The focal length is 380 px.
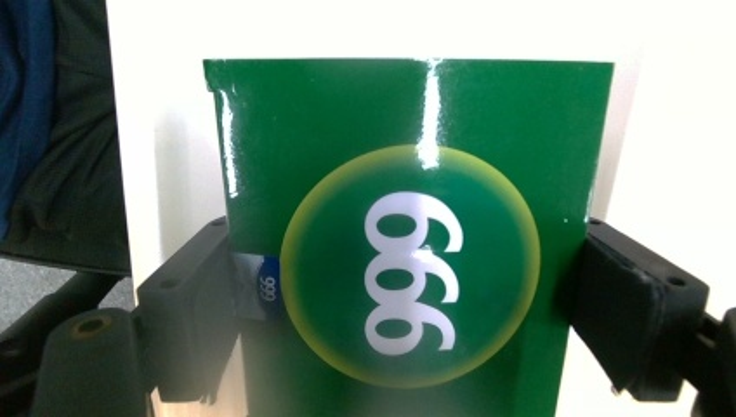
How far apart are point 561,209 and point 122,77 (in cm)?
27.9

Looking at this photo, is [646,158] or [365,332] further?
[646,158]

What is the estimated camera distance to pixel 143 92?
0.251m

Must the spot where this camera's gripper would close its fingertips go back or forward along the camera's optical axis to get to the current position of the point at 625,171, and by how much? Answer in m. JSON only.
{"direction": "forward", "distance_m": 0.151}

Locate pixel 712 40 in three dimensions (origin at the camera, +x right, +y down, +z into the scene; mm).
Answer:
(227, -110, 248)

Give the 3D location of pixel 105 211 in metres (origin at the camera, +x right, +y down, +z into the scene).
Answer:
(-0.237, 0.003, 0.339)

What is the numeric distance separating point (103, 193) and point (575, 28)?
39.3 cm

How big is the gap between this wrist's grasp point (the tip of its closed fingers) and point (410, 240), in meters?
0.037

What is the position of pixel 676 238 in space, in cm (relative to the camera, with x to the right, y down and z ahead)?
(22.9, 2.3, 27.7)

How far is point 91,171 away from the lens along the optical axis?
1.065ft

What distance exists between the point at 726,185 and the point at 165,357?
355 mm

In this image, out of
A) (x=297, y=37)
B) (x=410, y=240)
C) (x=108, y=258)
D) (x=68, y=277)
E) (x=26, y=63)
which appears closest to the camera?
(x=410, y=240)

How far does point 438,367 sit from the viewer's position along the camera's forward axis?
0.083 meters

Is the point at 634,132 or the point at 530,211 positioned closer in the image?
the point at 530,211

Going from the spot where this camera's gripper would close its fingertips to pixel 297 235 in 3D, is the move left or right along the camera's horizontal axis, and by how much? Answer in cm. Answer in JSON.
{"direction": "left", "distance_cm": 2.3}

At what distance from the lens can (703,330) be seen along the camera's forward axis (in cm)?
6.4

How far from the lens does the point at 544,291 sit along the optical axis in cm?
8.1

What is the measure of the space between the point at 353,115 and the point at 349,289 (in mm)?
35

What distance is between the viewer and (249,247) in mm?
78

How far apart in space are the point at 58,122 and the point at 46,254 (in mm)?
218

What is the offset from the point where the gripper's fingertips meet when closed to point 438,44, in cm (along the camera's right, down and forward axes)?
(3.7, -11.3, 13.1)

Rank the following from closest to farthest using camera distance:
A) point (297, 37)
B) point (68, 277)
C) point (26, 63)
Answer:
point (297, 37), point (26, 63), point (68, 277)

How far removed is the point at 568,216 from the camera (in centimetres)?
7.7

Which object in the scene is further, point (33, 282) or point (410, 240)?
point (33, 282)

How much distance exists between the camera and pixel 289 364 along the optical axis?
3.35 inches

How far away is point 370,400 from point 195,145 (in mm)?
229

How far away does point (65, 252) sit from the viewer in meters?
0.438
